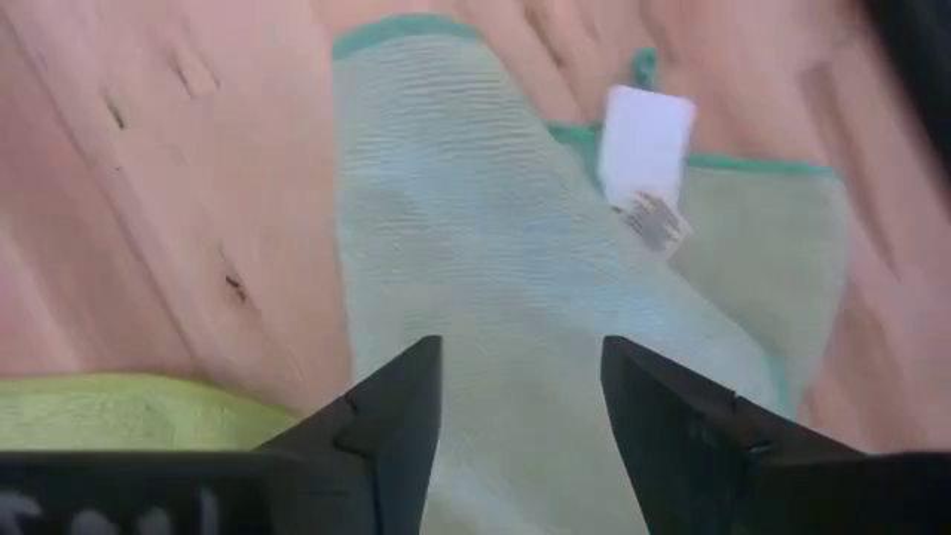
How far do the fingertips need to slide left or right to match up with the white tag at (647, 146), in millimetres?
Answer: Right: 56 millimetres
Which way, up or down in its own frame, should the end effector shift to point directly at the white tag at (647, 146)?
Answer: Up
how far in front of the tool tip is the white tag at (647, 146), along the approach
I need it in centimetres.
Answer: Around 10.1 centimetres
